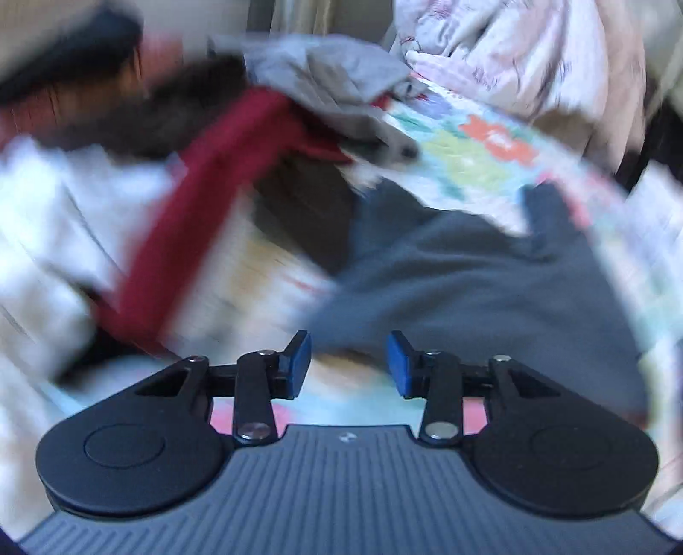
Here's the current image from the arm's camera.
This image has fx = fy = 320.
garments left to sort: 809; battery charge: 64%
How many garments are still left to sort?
There are 809 garments left to sort.
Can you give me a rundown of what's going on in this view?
A black gripper with blue-tipped fingers is pointed at a bright, flower-patterned cover with clothes and fabric strewn over it. A dark grey piece lies just beyond the fingers, with red, white, brown and grey fabrics heaped to the left and a pale patterned cloth at the top right. Much of the picture is blurry.
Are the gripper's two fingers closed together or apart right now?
The two fingers are apart, with an open gap between them.
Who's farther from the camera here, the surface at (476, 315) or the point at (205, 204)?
The surface at (476, 315)
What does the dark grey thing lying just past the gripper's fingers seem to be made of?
Soft woven or knitted fabric
